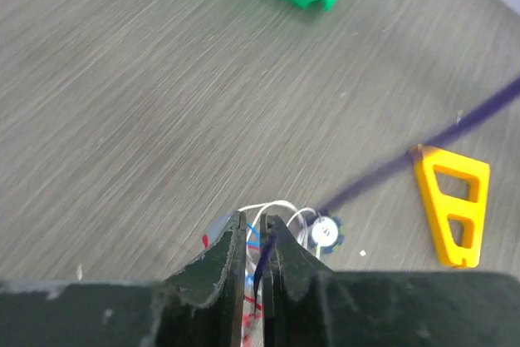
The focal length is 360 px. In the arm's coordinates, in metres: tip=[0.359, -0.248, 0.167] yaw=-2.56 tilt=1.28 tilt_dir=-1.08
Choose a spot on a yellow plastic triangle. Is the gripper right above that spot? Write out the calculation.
Yellow plastic triangle: at (447, 207)
Where the gripper would land: (204, 272)
Offset right in the image: about 0.245 m
Offset up in the image: about 0.071 m
Image right, in the arm's axes = (cos(yaw), sin(yaw)) = (cos(-2.56), sin(-2.56)) = (-0.836, -0.549)
Image up, in the arm's axes = (-sin(yaw), cos(yaw)) = (0.549, -0.836)
Move = offset right * image right + offset up * image up = 0.245 * (-0.836, -0.549) + 0.071 * (0.549, -0.836) = (-0.166, -0.194) m
Goal = tip + move = (0.359, -0.248) + (-0.166, -0.194) = (0.193, -0.442) m
Length of the move = sqrt((-0.166)^2 + (-0.194)^2) = 0.255 m
Lined up (within 0.02 m)? 0.255 >= 0.02, so no
